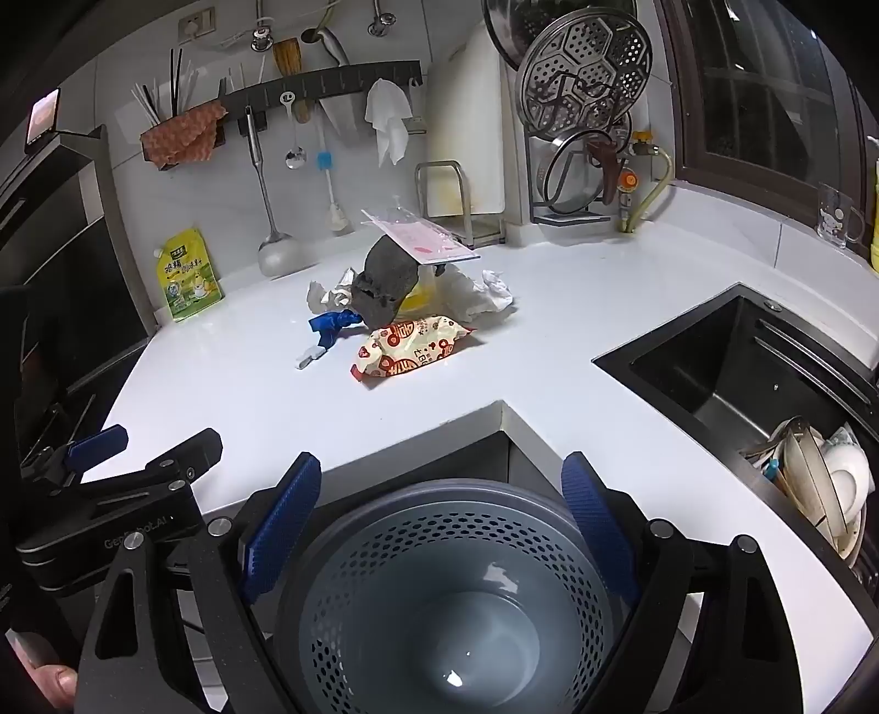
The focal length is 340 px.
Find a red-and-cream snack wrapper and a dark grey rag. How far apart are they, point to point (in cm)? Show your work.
Red-and-cream snack wrapper: at (398, 348), depth: about 30.1 cm
Dark grey rag: at (389, 276), depth: about 30.2 cm
Difference in the image plane: about 6.8 cm
Depth difference = 30.2 - 30.1 = 0.1 cm
Total distance = sqrt(difference in the image plane^2 + depth difference^2) = sqrt(6.8^2 + 0.1^2) = 6.8 cm
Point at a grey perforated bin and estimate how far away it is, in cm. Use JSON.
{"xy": [456, 596], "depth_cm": 39.4}
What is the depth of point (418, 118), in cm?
56.5
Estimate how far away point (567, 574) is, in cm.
24.9
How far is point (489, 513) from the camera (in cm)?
28.0
